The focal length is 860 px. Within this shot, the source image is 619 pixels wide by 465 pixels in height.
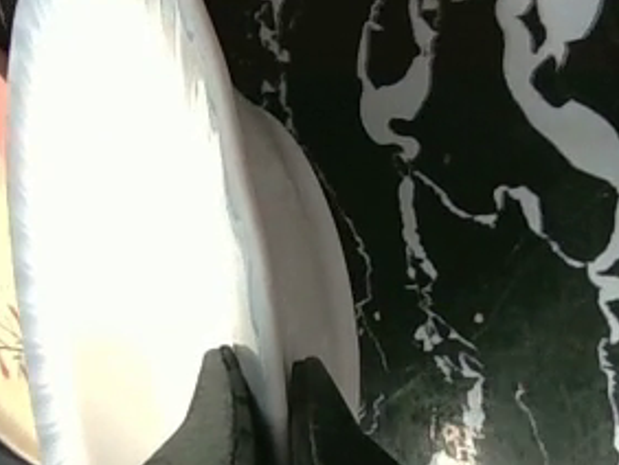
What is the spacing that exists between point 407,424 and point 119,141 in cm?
10.8

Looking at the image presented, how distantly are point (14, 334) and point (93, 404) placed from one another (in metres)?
0.139

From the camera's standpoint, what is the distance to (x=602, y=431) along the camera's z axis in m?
0.194

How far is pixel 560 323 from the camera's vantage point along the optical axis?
0.623 feet

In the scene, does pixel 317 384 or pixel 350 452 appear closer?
pixel 350 452

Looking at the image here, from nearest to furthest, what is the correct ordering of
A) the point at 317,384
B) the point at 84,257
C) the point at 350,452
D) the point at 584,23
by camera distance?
1. the point at 350,452
2. the point at 317,384
3. the point at 584,23
4. the point at 84,257

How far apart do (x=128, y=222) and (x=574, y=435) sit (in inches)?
4.83

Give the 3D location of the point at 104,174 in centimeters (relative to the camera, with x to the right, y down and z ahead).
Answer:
(-5.4, -1.5, 22.5)

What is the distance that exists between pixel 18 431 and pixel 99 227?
0.206 m

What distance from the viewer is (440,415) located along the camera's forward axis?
226 mm

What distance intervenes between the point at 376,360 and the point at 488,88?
8.7 centimetres

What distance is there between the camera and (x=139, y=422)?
0.839 feet

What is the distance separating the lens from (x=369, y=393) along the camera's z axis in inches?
9.49

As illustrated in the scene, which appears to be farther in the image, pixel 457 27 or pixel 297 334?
pixel 457 27

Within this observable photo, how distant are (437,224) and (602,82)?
0.054 meters

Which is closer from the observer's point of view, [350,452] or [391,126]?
[350,452]

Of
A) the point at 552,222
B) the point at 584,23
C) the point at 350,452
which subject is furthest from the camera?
the point at 552,222

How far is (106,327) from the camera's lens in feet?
0.820

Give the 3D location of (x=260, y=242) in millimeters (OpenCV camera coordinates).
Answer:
(-7, 1, 120)

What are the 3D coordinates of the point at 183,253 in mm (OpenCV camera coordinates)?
(-31, 5, 214)

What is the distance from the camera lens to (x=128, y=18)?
0.621 feet

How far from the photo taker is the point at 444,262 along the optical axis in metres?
0.205

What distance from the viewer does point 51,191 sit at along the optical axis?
242 millimetres
